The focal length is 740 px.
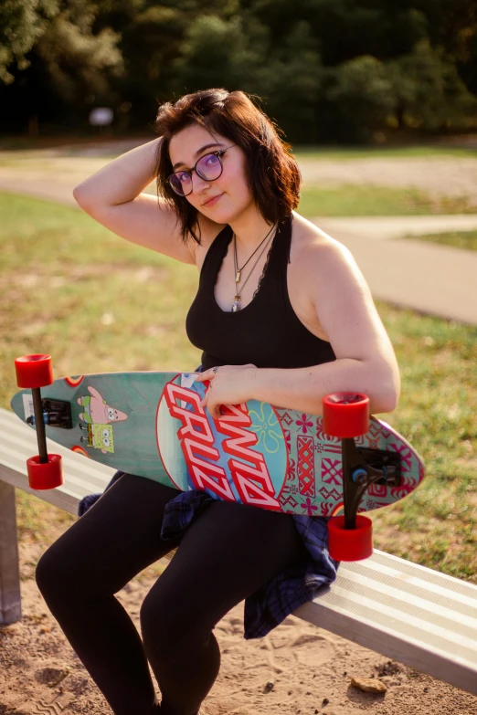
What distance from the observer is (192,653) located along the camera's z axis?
1579 millimetres

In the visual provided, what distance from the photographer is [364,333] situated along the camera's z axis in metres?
1.64

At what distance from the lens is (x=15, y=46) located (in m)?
4.54

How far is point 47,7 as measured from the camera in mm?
4410

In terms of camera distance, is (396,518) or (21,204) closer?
(396,518)

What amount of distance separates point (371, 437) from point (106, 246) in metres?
6.68

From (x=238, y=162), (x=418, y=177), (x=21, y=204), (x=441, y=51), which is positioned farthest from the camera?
(x=441, y=51)

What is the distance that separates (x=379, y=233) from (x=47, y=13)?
492cm

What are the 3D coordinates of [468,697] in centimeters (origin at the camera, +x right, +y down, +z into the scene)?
(64, 94, 205)

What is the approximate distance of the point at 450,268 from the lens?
6543mm

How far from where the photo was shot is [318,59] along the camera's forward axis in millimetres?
29031

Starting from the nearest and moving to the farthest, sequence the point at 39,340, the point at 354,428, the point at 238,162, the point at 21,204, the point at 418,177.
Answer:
the point at 354,428
the point at 238,162
the point at 39,340
the point at 21,204
the point at 418,177

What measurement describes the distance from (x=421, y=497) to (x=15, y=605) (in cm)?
162

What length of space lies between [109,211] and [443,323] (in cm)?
335

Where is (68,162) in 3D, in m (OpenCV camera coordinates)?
(-4.49, -5.13, 19.56)

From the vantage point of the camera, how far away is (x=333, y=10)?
30.2 meters

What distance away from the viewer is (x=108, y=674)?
1.70m

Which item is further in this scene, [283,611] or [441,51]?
[441,51]

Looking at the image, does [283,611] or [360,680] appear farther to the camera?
[360,680]

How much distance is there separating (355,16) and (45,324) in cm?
2904

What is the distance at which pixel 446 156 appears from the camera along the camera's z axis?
2106cm

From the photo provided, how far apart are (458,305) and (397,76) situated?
25.7 meters

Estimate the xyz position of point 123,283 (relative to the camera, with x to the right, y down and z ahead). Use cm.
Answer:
(-100, -65, 647)
